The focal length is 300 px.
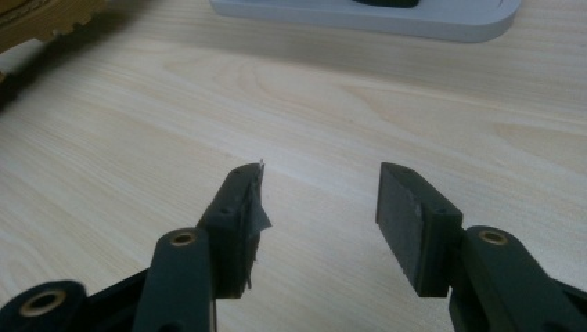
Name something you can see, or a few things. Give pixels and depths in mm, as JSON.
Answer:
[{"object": "tan sole", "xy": [43, 18], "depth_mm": 247}]

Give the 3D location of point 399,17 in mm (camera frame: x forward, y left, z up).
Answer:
(190, -68, 94)

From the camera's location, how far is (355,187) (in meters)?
0.16

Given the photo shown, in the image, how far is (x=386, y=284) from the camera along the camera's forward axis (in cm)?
13.2

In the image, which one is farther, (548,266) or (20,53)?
(20,53)

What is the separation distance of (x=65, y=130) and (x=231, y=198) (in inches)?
9.50

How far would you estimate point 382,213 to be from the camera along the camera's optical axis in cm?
10.2

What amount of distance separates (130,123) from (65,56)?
152mm

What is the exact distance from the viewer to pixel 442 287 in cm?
7.5

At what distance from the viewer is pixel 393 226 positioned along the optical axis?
0.09m

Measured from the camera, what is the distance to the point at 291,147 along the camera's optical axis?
17.9cm

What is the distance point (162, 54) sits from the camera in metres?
0.26

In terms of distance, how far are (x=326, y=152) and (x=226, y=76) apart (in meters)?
0.10

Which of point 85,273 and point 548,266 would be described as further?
point 85,273

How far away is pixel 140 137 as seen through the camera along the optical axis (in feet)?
0.71

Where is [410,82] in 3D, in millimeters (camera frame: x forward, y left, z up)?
(177, -69, 49)

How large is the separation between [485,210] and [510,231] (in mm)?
12

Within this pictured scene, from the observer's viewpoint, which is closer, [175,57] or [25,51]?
[175,57]
